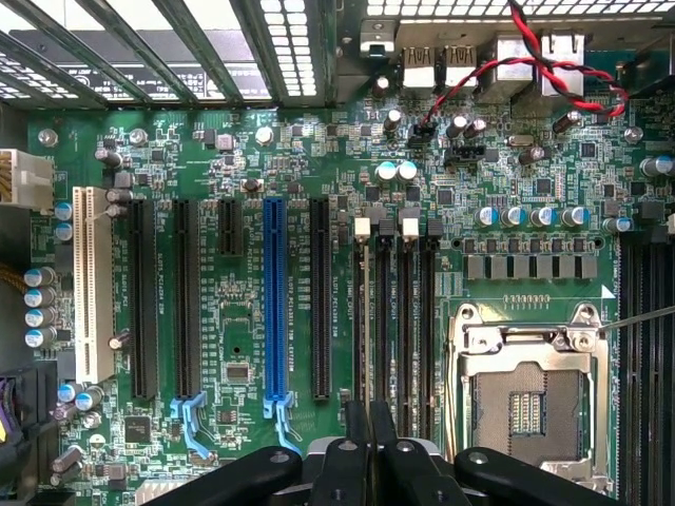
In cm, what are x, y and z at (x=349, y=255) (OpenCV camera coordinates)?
(0.6, -0.1, 19.2)

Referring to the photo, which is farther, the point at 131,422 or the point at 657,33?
the point at 131,422

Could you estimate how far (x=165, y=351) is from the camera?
0.632 feet

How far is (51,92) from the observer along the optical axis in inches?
6.78

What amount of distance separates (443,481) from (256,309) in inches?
4.75

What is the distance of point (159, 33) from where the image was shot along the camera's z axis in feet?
0.622

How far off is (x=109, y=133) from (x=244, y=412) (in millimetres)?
145

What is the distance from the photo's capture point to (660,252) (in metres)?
0.189

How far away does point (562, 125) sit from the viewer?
0.610 ft

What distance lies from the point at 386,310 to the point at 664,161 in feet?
0.465

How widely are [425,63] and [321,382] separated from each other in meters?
0.147

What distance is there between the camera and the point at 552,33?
160 mm

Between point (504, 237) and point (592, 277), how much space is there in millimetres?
43

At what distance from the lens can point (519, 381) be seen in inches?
7.52

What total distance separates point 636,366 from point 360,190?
15.3 centimetres

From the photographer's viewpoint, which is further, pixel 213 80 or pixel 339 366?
pixel 339 366

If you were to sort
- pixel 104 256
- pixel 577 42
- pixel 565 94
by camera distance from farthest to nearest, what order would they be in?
1. pixel 104 256
2. pixel 577 42
3. pixel 565 94

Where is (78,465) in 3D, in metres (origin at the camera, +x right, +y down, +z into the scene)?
(-0.121, 0.097, 0.192)

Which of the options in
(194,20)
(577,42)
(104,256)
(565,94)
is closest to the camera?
(565,94)

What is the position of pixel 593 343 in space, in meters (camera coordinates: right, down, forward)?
(0.118, 0.039, 0.190)

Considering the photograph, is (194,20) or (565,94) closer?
(565,94)

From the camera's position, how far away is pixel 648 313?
7.19 inches

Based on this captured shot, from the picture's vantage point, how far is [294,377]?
0.194 meters
